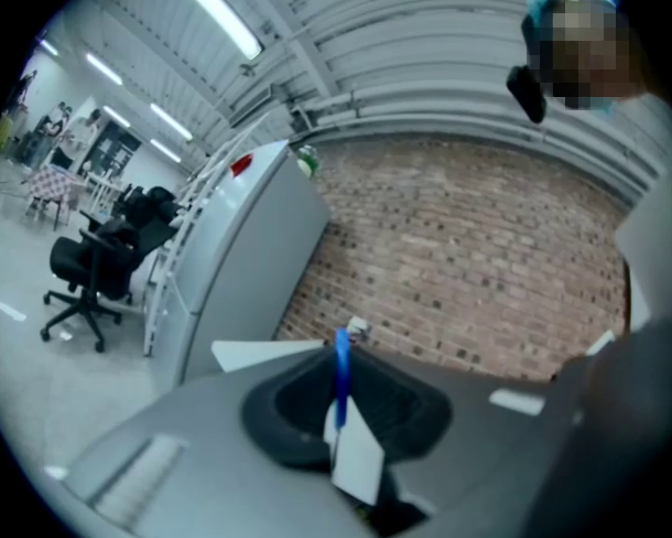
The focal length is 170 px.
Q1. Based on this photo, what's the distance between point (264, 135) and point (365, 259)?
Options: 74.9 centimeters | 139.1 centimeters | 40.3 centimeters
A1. 139.1 centimeters

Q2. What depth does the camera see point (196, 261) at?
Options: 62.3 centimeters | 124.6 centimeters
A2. 62.3 centimeters

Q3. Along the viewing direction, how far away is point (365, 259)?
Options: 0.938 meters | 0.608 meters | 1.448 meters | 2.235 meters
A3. 0.938 meters

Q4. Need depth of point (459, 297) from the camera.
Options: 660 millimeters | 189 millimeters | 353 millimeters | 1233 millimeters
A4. 660 millimeters

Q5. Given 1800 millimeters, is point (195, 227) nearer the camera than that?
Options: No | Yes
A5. Yes

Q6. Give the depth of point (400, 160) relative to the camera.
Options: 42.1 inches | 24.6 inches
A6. 42.1 inches

